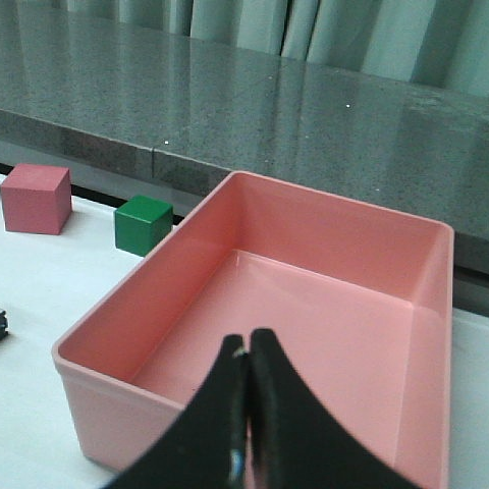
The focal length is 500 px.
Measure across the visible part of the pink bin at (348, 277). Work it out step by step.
True size ≈ 25.8 cm
Opposite edges: (86, 315), (451, 336)
Size in the image = √((451 − 86)² + (336 − 315)²) = 366 px
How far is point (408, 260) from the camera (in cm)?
53.0
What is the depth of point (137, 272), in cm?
38.1
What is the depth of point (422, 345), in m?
0.434
